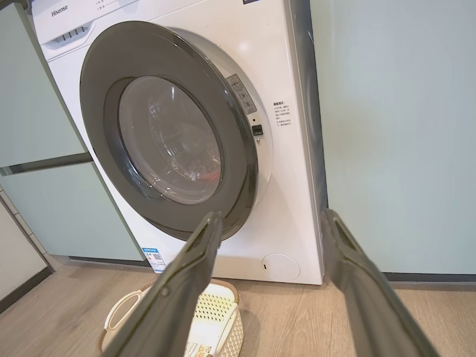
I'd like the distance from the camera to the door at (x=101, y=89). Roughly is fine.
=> 553 mm.
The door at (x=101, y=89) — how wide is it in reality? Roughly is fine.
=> 515 mm.
